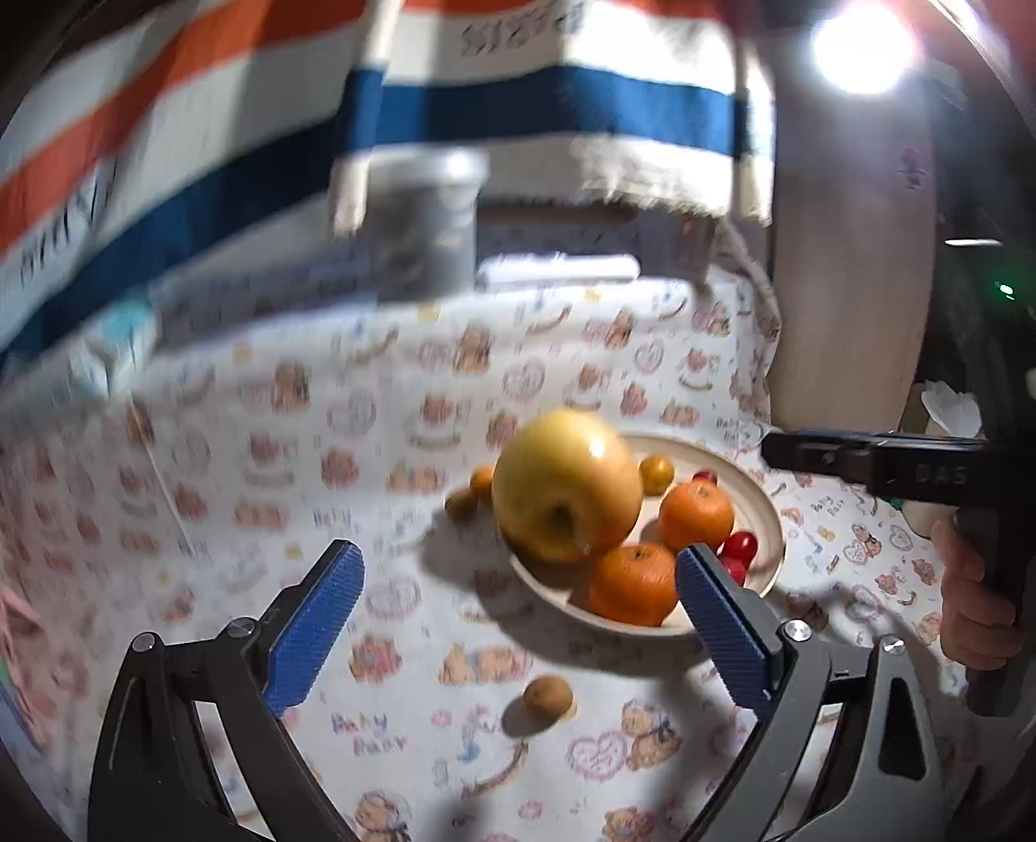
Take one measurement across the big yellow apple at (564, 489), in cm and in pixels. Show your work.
Physical size ≈ 8.6 cm
Edge pixels: (502, 530), (628, 448)
Size in pixels = √((628 - 502)² + (530 - 448)²) = 150 px
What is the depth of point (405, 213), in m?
0.229
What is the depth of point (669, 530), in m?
0.231
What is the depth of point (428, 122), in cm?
26.1
